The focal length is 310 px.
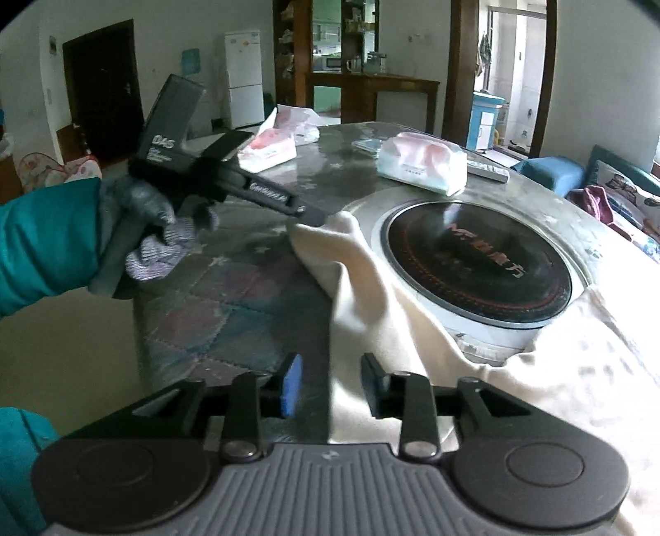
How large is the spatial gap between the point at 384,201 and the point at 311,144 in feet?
0.957

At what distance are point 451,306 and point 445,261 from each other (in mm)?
66

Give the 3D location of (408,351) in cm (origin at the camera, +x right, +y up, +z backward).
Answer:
(4.8, -4.1, -18.3)

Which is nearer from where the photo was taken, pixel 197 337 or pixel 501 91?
pixel 197 337

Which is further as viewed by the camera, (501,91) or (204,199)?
(501,91)

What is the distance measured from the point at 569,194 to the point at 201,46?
4409 millimetres

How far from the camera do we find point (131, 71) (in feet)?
8.681

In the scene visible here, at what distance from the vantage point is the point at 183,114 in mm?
181

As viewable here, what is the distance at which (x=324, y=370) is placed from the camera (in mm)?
200

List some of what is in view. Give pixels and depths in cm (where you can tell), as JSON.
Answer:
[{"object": "glass-topped table", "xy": [231, 297]}, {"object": "cream cloth", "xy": [371, 297], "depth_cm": 22.1}, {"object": "black round hob", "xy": [479, 256], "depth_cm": 30.6}]

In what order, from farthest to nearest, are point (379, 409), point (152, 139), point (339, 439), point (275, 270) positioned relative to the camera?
point (275, 270) → point (152, 139) → point (339, 439) → point (379, 409)

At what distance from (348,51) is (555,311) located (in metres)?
3.437

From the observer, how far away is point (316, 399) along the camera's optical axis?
18.4 centimetres

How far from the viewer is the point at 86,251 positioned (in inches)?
7.65

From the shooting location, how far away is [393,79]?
1.852m

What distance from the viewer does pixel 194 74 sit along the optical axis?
3119mm

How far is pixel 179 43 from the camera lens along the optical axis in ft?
9.006

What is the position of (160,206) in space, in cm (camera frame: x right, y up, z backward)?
(-12.6, 5.9, -19.7)
